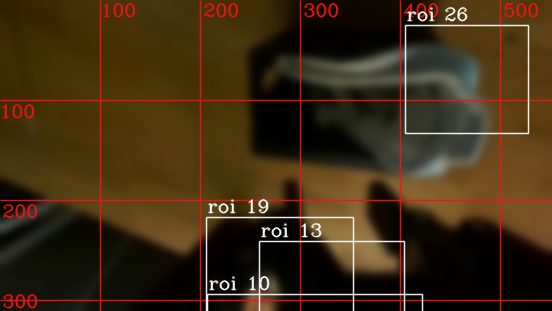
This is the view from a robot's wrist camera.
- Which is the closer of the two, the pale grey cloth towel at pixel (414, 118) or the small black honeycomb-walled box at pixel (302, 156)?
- the pale grey cloth towel
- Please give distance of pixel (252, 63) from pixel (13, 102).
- approximately 469 mm
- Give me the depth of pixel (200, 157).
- approximately 435 mm
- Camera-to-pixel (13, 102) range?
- approximately 479 mm
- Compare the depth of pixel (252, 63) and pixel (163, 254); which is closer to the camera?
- pixel (252, 63)
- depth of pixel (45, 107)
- approximately 467 mm
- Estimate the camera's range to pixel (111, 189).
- approximately 516 mm
